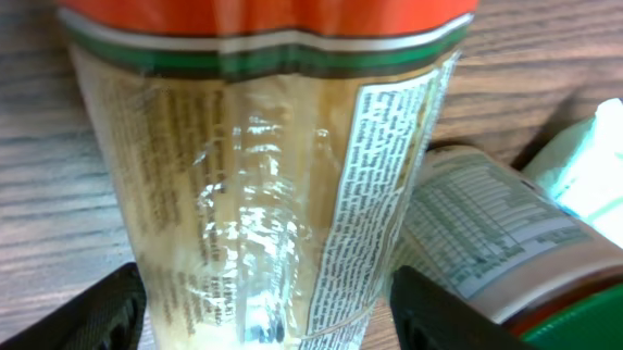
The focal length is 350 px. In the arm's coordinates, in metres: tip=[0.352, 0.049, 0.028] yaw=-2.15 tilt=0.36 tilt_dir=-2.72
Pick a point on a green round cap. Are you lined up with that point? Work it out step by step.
Green round cap: at (585, 327)
Spot straight below the gripper: (271, 282)
Offset right in the image ≈ 0.061 m
Offset up in the image ≈ 0.007 m (as if seen from straight overhead; perspective puts the point's pixel below the landing spot)
Image right, in the arm's axes = (cos(yaw), sin(yaw)) = (cos(-2.15), sin(-2.15)) = (-0.547, -0.837)
Image up, in the arm's axes = (-sin(yaw), cos(yaw)) = (0.837, -0.547)
Move = offset right * image right + offset up * image up = 0.061 * (-0.547, -0.837) + 0.007 * (0.837, -0.547) = (-0.028, -0.055) m
New position = tip + move = (0.352, 0.049) + (-0.028, -0.055) = (0.324, -0.006) m
Length of the move = sqrt((-0.028)^2 + (-0.055)^2) = 0.062 m
Lined up (within 0.02 m)? 0.062 >= 0.02, so no
